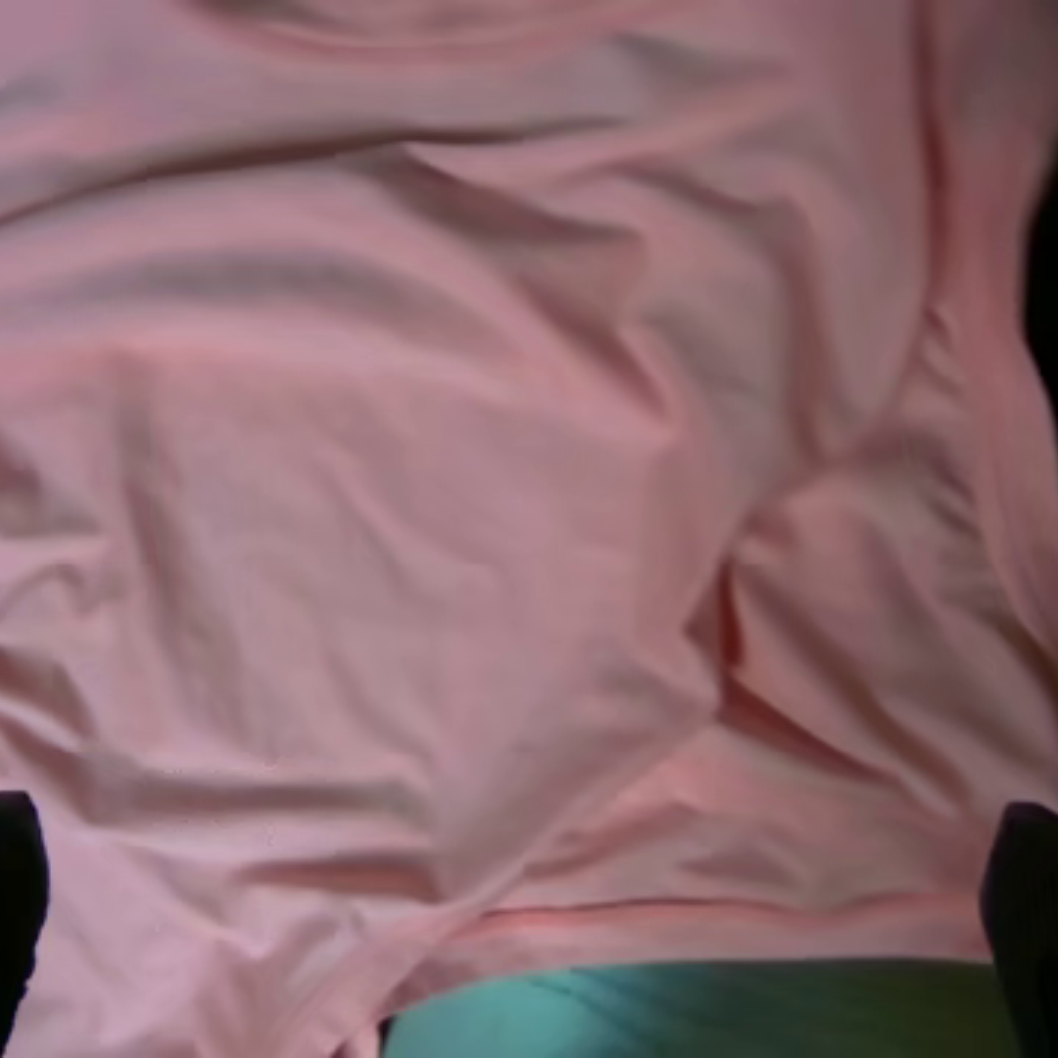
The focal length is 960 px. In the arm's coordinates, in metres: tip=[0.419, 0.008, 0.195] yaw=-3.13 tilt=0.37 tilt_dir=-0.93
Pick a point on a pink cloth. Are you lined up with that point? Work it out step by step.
Pink cloth: at (318, 436)
Where the gripper would land: (667, 552)
Gap right in the image ≈ -0.115 m
Gap up in the image ≈ 0.033 m
Image right, in the arm's axes = (cos(yaw), sin(yaw)) = (cos(-3.13), sin(-3.13)) = (-1.000, -0.012)
Image up, in the arm's axes = (-sin(yaw), cos(yaw)) = (0.012, -1.000)
Move = gap right × image right + gap up × image up = -0.115 × (-1.000, -0.012) + 0.033 × (0.012, -1.000) = (0.115, -0.032) m
Target = tip + move = (0.419, 0.008) + (0.115, -0.032) = (0.534, -0.024) m
Distance to move = √(0.115² + (-0.032)²) = 0.119 m
Lined up (within 0.02 m)? 0.119 ≥ 0.02, so no
